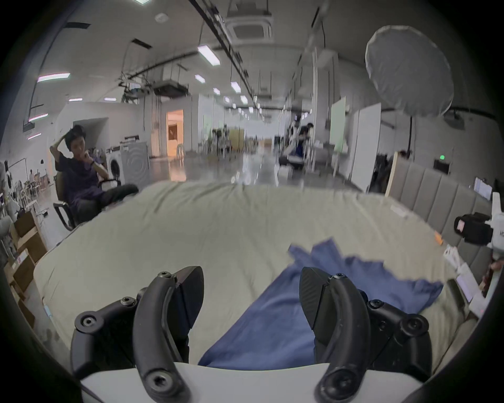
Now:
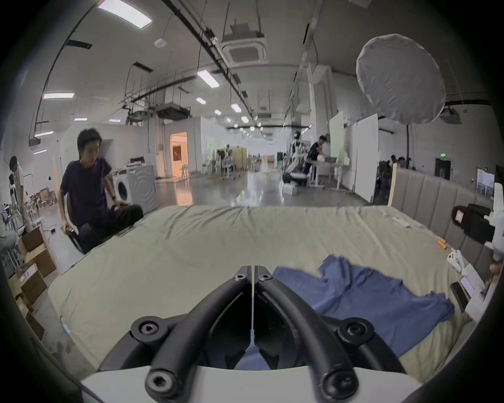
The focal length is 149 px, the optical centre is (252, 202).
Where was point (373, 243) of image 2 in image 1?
[372, 229]
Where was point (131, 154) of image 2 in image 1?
[126, 133]
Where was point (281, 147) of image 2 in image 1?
[279, 130]
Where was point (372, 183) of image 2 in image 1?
[369, 174]
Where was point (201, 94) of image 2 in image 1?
[201, 71]
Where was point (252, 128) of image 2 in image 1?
[251, 109]
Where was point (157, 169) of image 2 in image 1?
[152, 147]
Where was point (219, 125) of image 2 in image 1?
[217, 104]
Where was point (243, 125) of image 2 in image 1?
[242, 106]
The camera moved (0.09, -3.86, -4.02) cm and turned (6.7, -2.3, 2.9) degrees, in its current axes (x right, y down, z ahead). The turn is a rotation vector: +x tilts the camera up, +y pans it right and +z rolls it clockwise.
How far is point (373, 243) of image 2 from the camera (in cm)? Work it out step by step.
Match in image 1: (372, 229)
Lens distortion: too large to triangulate
Depth by eye ≈ 53.3 cm
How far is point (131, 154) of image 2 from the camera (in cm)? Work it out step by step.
Match in image 1: (126, 133)
Lens distortion: too large to triangulate
Depth by eye ≈ 526.7 cm
